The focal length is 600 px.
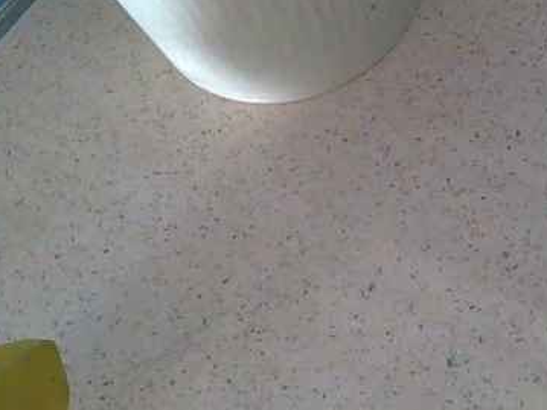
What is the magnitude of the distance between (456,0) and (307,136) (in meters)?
0.158

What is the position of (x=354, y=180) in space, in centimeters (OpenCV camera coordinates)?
(5.5, -1.7, 40.1)

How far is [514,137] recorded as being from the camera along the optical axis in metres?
0.381

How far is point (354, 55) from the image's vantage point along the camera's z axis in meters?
0.409

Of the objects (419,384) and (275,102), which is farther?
(275,102)

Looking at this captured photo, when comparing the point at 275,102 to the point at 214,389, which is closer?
the point at 214,389

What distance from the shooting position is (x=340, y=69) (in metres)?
0.416

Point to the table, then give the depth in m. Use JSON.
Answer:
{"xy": [546, 157], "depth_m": 0.370}

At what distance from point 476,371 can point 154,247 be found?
22.3 centimetres

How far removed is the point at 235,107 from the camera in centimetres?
44.8

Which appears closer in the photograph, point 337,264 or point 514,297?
point 514,297

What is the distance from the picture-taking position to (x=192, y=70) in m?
0.435

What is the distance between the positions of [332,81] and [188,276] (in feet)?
0.550

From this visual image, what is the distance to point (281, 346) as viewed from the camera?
37.4cm

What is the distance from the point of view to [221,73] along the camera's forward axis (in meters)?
0.419

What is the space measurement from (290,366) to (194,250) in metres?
0.102

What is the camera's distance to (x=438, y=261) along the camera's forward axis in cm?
36.6

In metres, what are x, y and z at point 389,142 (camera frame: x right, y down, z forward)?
(0.080, -0.043, 0.405)
